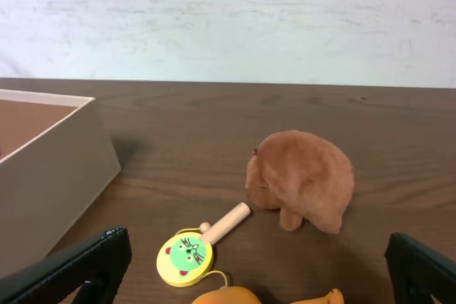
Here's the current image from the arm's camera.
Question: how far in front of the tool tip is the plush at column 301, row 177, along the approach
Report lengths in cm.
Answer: approximately 14.2 cm

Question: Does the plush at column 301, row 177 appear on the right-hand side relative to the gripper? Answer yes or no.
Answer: yes

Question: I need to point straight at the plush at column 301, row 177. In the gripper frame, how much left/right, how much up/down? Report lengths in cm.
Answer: 3.9 cm right, then 5.3 cm down

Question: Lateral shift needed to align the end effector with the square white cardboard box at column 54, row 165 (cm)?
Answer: 18.7 cm left

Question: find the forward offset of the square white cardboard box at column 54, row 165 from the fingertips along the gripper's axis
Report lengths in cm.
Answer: approximately 15.0 cm

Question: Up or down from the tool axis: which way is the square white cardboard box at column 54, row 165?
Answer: down

